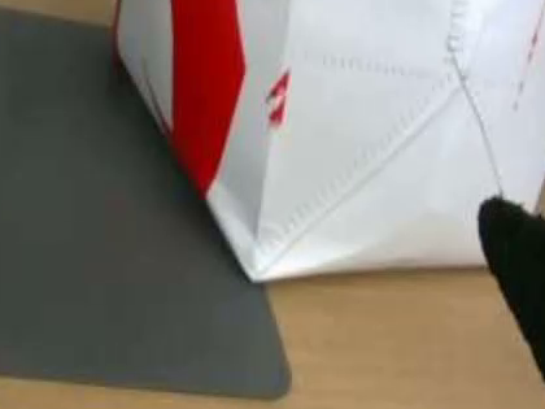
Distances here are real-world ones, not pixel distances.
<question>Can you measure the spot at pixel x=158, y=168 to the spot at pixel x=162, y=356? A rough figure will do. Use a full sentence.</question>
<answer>In the real scene, the spot at pixel x=158, y=168 and the spot at pixel x=162, y=356 are separated by 15 centimetres, point to point.</answer>
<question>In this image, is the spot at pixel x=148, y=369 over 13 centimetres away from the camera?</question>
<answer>Yes.</answer>
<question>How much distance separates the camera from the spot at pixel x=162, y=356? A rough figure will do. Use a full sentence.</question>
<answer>From the viewpoint of this photo, the spot at pixel x=162, y=356 is 33 centimetres away.</answer>
